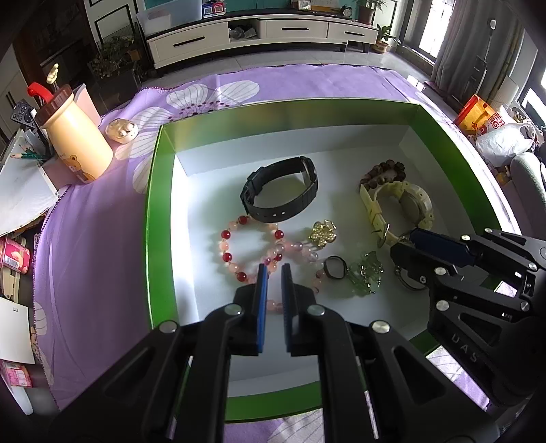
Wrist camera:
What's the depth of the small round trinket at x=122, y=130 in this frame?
about 0.237 meters
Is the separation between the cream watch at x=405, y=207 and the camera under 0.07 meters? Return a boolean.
false
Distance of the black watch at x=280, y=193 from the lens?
about 0.202 meters
